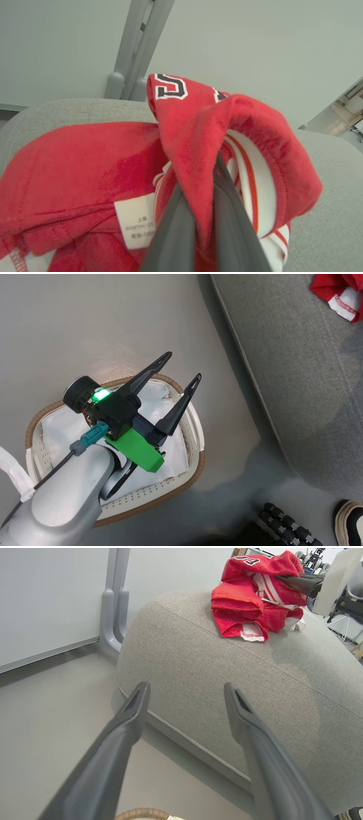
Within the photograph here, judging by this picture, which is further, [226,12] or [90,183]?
[226,12]

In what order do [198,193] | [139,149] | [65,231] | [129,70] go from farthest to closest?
[129,70] > [139,149] > [65,231] > [198,193]

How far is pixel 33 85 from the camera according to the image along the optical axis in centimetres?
46.2

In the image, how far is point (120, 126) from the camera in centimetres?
14.8

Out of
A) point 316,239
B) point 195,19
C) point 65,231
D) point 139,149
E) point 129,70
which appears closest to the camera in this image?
point 65,231

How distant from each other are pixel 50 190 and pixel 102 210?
0.031 metres

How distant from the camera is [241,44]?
51.9cm

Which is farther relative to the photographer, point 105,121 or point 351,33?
point 351,33

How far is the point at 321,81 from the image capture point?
0.741 metres

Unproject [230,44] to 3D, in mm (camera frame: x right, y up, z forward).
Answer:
(139, 259, 510)

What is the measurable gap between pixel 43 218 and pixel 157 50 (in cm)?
45.9

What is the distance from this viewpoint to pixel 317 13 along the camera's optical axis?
491 millimetres

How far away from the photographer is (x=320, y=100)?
859 millimetres

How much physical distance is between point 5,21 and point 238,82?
0.596 metres

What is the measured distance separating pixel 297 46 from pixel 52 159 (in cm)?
71.5

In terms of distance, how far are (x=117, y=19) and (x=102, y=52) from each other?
0.276 ft

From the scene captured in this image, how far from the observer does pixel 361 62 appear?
2.333 feet

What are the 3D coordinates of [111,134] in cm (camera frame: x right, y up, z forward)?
(-5.0, 0.1, 13.8)

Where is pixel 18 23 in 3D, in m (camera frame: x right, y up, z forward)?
(-0.312, 0.216, 0.362)

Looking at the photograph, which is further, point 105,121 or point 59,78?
point 59,78

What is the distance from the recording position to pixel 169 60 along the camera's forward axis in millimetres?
508

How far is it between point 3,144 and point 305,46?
768 millimetres

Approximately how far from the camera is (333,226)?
225mm
